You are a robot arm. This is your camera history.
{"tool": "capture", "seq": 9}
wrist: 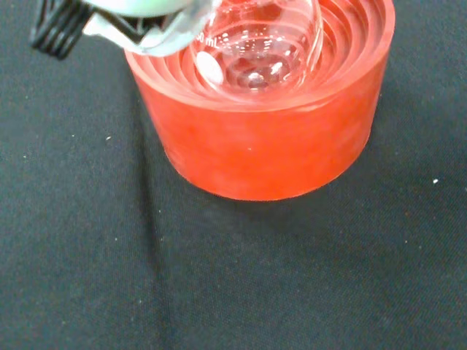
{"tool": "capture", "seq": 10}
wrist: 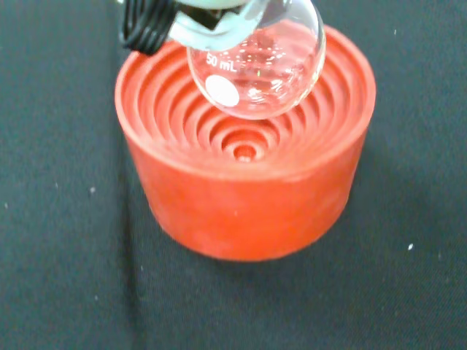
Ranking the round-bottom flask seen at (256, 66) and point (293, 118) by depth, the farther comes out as point (293, 118).
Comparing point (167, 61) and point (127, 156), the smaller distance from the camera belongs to point (167, 61).
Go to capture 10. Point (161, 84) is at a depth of 17.8 cm.
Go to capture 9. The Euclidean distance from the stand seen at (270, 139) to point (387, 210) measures 5.6 cm.
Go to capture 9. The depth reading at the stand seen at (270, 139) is 14.2 cm.
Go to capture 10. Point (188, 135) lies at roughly 17.5 cm from the camera.
